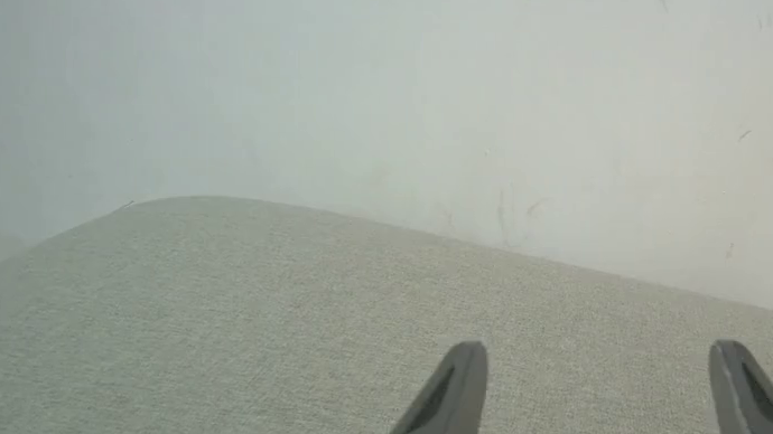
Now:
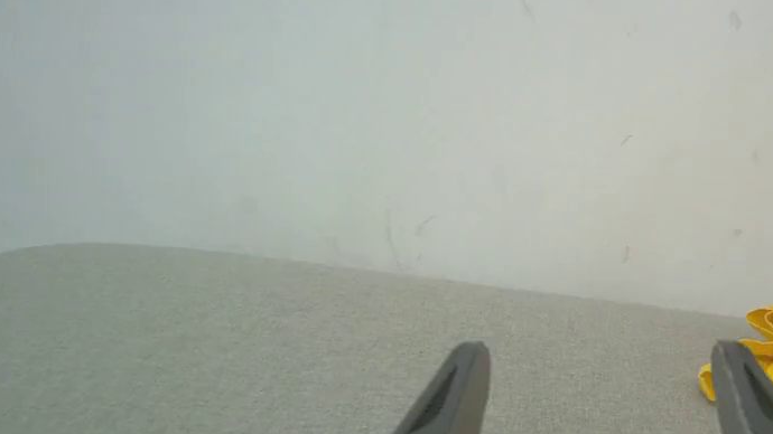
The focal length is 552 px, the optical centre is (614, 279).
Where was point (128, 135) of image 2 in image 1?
[277, 102]
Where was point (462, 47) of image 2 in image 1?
[591, 34]
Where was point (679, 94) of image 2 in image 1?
out of view
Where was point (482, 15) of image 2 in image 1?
[614, 3]
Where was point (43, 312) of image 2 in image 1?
[206, 257]
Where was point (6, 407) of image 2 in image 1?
[179, 340]
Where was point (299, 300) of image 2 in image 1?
[429, 267]
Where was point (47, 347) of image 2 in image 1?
[212, 289]
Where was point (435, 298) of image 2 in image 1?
[551, 277]
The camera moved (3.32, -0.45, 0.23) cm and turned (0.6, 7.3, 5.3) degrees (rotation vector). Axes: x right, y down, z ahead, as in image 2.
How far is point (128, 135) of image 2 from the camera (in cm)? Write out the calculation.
Match in image 1: (277, 102)
Lens distortion: too large to triangulate
Depth ≈ 51.5 cm
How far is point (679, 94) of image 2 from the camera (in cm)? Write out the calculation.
Match in image 1: out of view, so can't triangulate
Depth ≈ 55.3 cm
